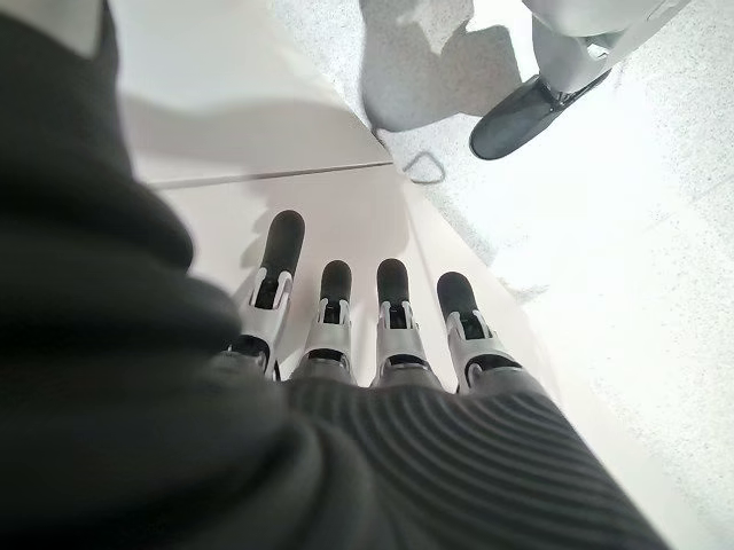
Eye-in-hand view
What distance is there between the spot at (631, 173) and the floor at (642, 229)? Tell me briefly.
Just about 7.4 cm.
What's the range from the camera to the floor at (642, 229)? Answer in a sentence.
It's about 43.3 cm away.
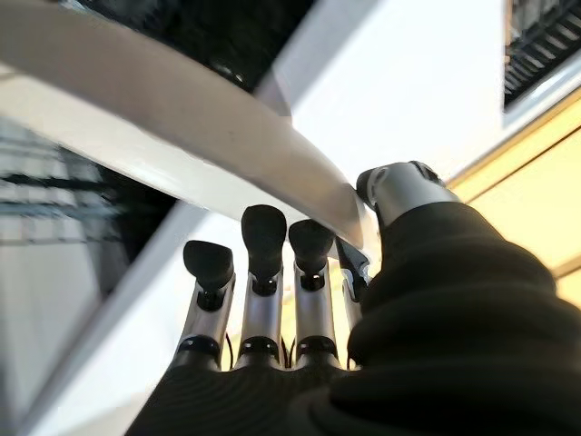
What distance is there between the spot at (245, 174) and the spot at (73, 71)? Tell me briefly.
Just about 4.5 cm.
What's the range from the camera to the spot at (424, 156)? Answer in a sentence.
It's about 42.3 cm away.
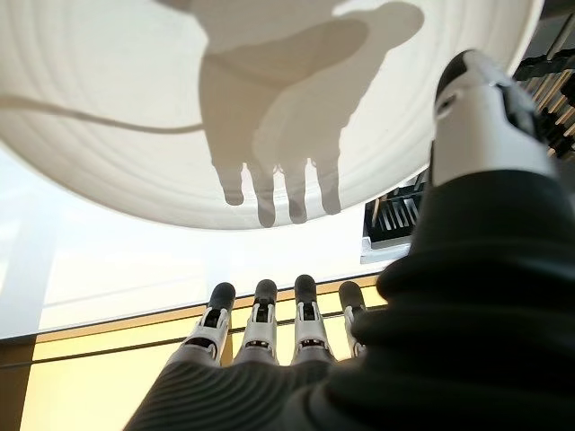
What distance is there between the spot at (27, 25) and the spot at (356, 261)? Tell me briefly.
Just about 42.9 cm.
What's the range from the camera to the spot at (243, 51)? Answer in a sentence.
It's about 11.5 cm away.
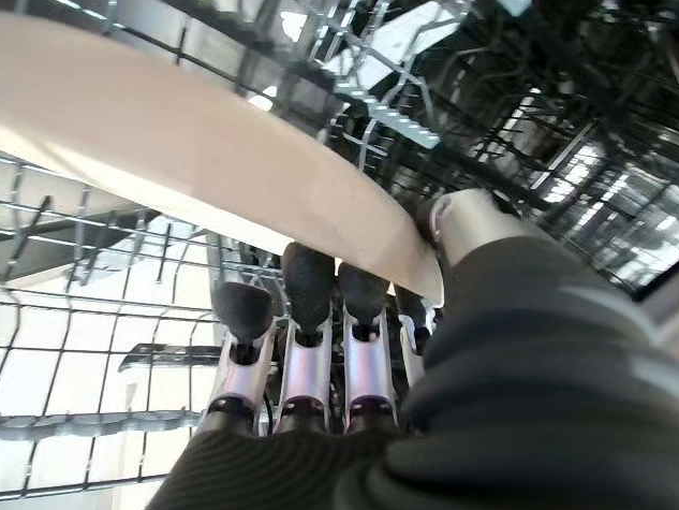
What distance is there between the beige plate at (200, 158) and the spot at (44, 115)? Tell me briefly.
Just about 2.8 cm.
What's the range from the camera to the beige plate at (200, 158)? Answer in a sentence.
It's about 6.9 cm away.
